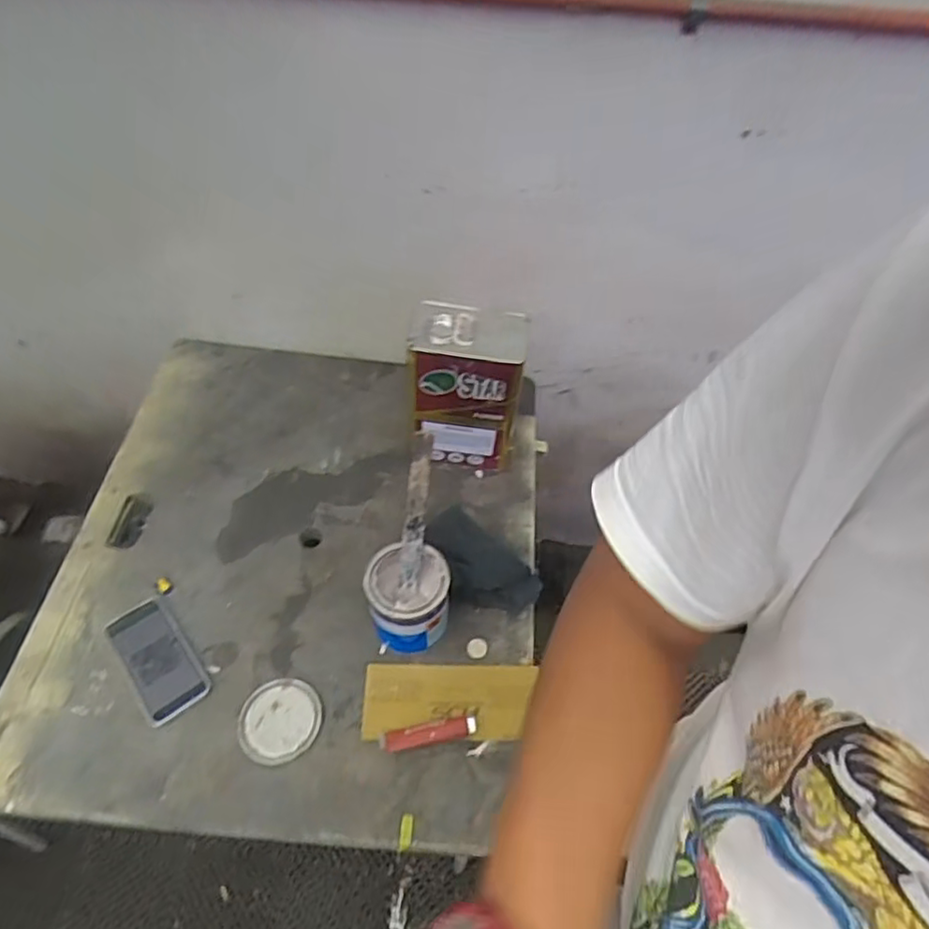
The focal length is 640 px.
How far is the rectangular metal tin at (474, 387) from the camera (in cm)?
98.6
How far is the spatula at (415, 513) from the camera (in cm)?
79.8
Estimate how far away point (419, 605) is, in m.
0.796
